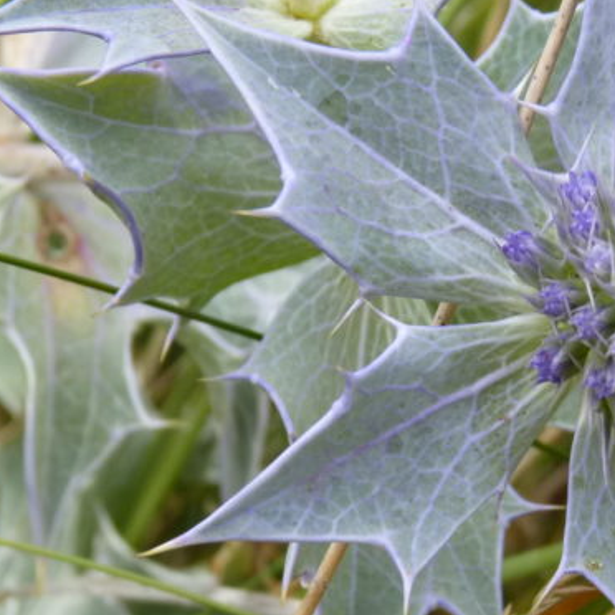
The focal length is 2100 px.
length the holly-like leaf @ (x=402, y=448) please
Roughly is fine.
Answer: Approx. 4 cm.
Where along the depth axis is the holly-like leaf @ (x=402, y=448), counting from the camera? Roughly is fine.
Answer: Approx. 19 cm.
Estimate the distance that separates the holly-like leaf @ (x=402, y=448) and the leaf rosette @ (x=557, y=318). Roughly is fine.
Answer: Approx. 2 cm.
